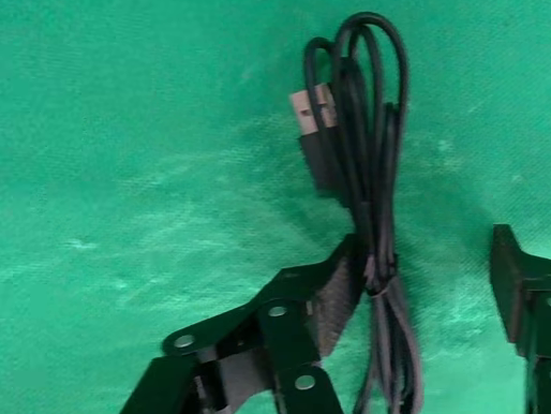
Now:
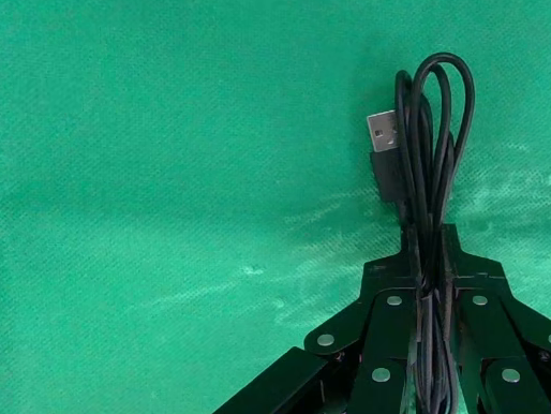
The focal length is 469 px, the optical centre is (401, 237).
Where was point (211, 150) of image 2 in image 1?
[9, 95]
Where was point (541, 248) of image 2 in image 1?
[430, 222]
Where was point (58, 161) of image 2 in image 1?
out of view
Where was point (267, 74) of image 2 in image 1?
out of view
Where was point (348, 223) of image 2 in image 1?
[200, 190]
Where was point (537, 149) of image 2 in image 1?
[426, 109]
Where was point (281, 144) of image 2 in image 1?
[105, 90]
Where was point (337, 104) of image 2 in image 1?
[175, 43]
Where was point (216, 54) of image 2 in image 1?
out of view
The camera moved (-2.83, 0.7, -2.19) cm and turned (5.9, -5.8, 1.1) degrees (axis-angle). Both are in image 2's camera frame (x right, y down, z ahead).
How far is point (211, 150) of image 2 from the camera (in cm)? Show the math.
In image 1: (9, 95)
Lens distortion: small
With the camera's turn undone = (9, 95) rotated by (-5.9, 5.8, -1.1) degrees = (89, 161)
Shift in x = 89 - 211 = -122 px
Pixels from centre = 89 - 401 = -312 px
Depth = (focal length * move right - pixels from centre * move ahead) / shift = (469 * (-2.83) - (-312) * (-2.19)) / (-122) = (-1327.27 - 683.28) / (-122) = -2010.55 / (-122) = 16.5 cm
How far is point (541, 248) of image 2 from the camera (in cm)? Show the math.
In image 1: (430, 222)
Lens distortion: small
With the camera's turn undone = (430, 222) rotated by (-5.9, 5.8, -1.1) degrees = (478, 269)
Shift in x = 478 - 541 = -63 px
Pixels from centre = 478 - 401 = 77 px
Depth = (focal length * move right - pixels from centre * move ahead) / shift = (469 * (-2.83) - 77 * (-2.19)) / (-63) = (-1327.27 - (-168.63)) / (-63) = -1158.64 / (-63) = 18.4 cm
